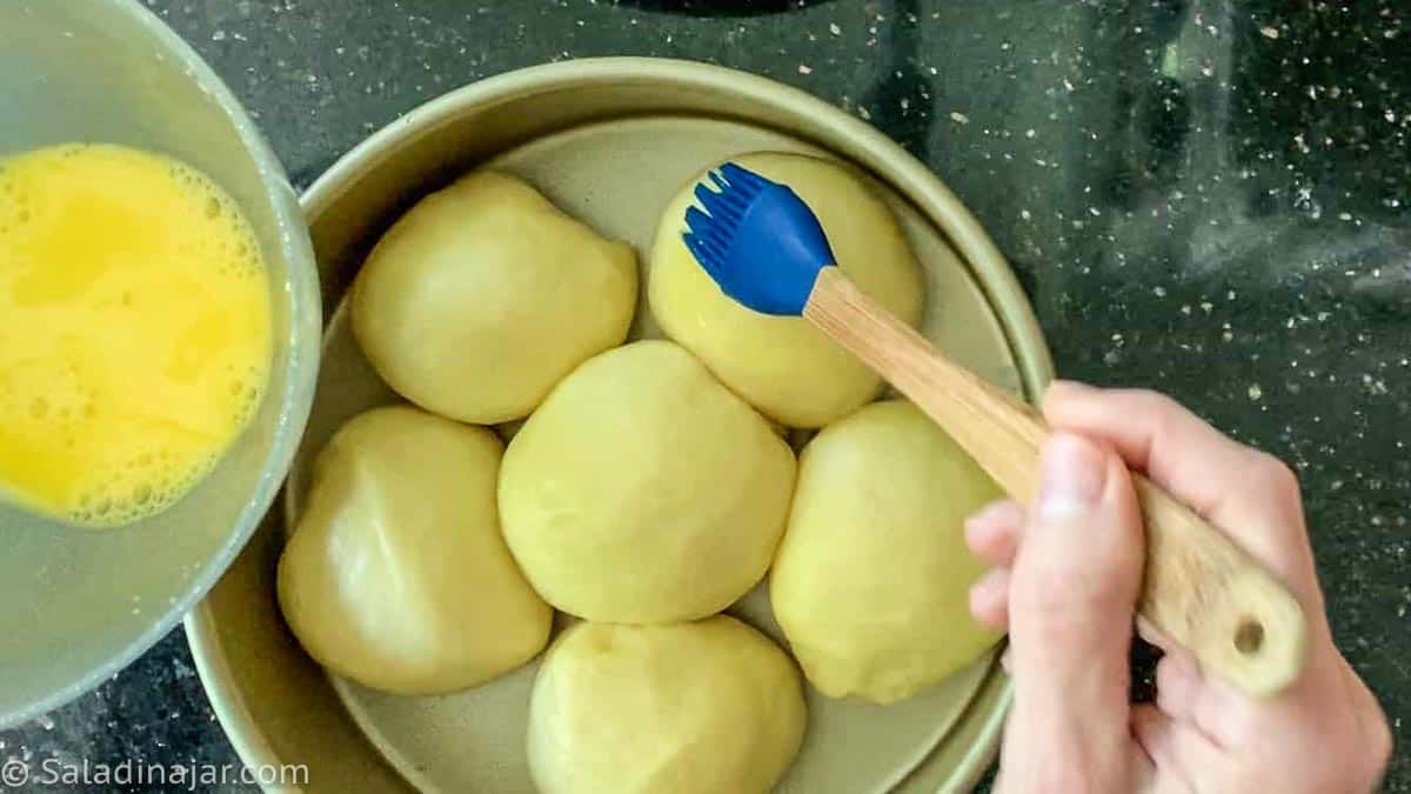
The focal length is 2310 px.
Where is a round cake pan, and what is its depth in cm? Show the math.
Position in the image: (616, 192)
Edges: (334, 786), (814, 100)
Apparent size = √((814 - 334)² + (786 - 100)²) = 837 px
True size ≈ 24.2 cm
Depth = focal length · true size / apparent size = 2310 · 24.2 / 837 = 66.8 cm
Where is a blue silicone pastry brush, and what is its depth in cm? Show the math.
Position in the image: (994, 426)
Edges: (697, 192), (1298, 667)
Apparent size = √((1298 - 697)² + (667 - 192)²) = 766 px
True size ≈ 18.0 cm
Depth = focal length · true size / apparent size = 2310 · 18.0 / 766 = 54.3 cm
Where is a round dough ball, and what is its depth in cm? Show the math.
Position in the image: (882, 556)
Edges: (870, 698), (894, 401)
Apparent size = √((894 - 870)² + (698 - 401)²) = 298 px
True size ≈ 8.2 cm
Depth = focal length · true size / apparent size = 2310 · 8.2 / 298 = 63.6 cm
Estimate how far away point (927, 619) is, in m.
0.63
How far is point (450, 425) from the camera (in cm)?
66.9
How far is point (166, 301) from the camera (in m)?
0.61
